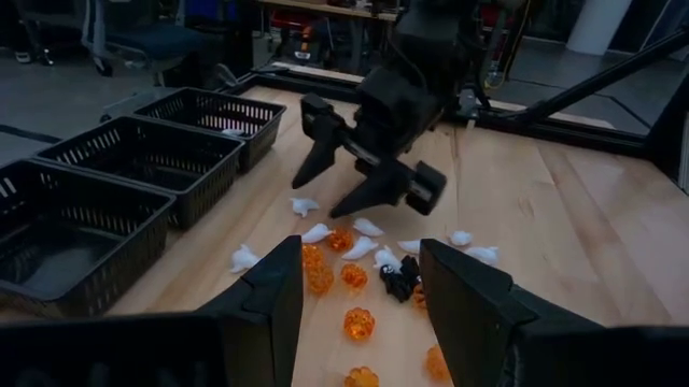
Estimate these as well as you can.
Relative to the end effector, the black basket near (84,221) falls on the left.
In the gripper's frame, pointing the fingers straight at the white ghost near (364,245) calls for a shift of 0.2 inches right and 3.8 inches down.
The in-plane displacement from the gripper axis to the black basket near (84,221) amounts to 9.7 inches left and 2.8 inches down.
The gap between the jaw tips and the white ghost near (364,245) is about 8.3 inches.
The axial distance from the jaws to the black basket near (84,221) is 7.3 inches.
